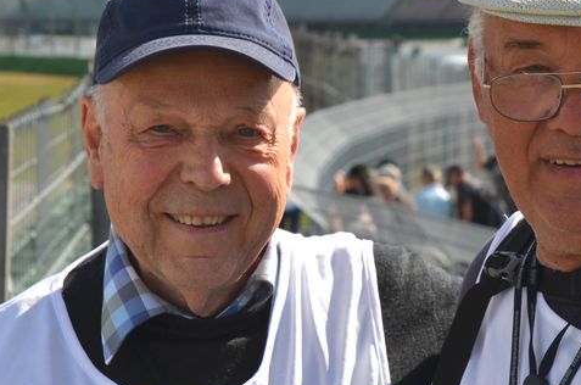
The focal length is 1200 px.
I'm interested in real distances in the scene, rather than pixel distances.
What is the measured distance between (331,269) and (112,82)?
568 mm

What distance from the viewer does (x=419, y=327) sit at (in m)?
2.36

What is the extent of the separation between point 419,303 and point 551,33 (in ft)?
2.41

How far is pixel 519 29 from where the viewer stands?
1.87m

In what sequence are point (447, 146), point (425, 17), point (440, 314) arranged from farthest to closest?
point (425, 17) > point (447, 146) > point (440, 314)

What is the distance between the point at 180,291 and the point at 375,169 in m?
7.67

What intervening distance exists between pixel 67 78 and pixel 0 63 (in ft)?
11.0

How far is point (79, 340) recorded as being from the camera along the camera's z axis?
2174 mm

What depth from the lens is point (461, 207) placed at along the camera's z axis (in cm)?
967

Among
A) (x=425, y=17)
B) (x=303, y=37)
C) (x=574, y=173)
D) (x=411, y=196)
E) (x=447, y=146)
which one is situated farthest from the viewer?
(x=425, y=17)

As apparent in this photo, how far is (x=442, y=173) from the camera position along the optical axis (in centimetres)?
1325

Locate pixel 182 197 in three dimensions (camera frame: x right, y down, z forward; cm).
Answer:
(-19, 1, 213)

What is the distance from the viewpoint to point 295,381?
7.05ft

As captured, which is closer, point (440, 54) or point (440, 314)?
point (440, 314)

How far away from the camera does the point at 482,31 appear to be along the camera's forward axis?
6.41 ft

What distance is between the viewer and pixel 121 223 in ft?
7.19

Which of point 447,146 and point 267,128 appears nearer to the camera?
point 267,128

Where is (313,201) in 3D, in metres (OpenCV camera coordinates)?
(0.11, 0.05, 5.93)

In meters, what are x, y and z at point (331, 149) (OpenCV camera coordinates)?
(0.29, -0.30, 8.32)

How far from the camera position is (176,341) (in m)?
2.17

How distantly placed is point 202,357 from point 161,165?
0.35m

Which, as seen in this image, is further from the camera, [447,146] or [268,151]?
[447,146]

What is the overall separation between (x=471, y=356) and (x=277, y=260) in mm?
423
